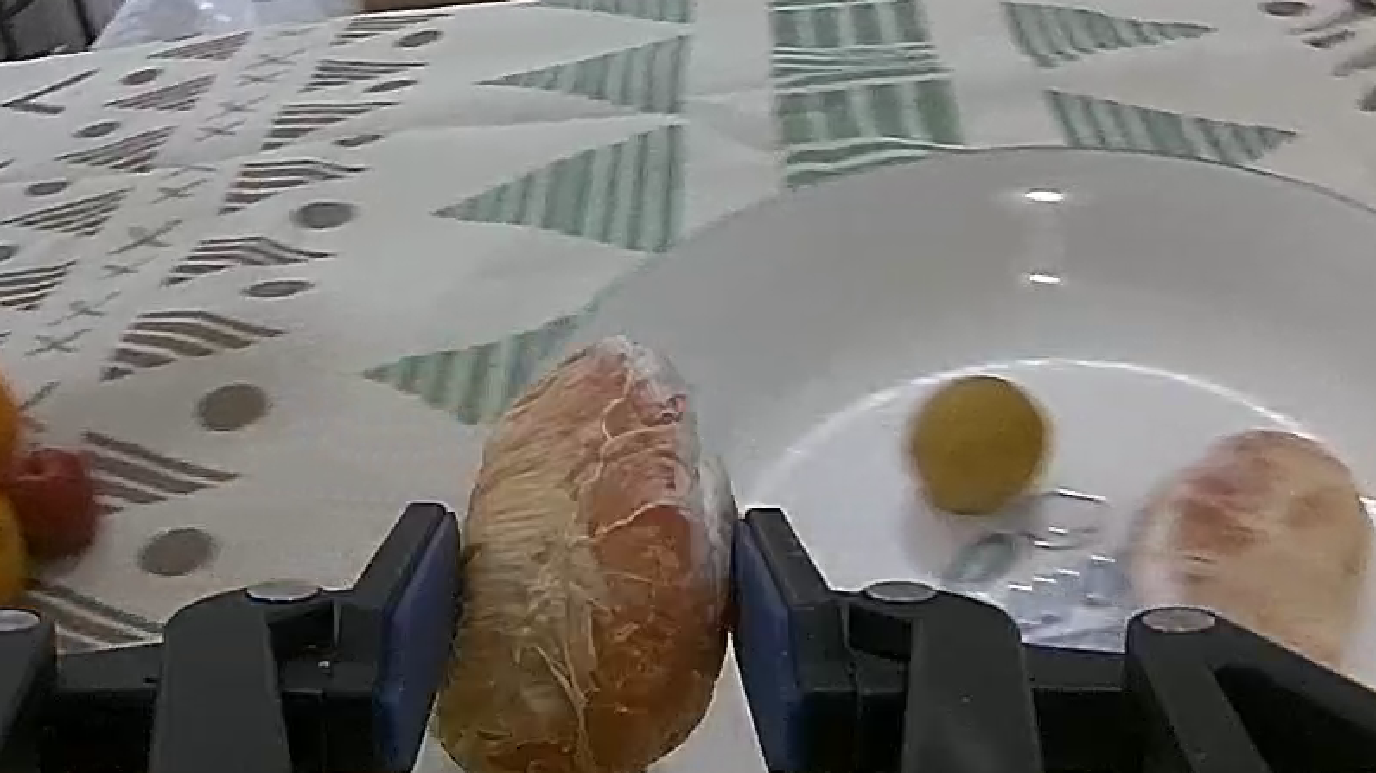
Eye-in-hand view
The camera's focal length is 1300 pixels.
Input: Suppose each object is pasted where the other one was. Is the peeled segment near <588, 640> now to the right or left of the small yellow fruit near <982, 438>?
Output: right
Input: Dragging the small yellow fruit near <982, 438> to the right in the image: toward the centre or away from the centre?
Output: away from the centre
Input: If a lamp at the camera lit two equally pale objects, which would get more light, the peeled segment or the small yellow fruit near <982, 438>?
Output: the peeled segment
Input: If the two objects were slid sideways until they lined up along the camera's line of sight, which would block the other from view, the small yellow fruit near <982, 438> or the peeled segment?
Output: the peeled segment
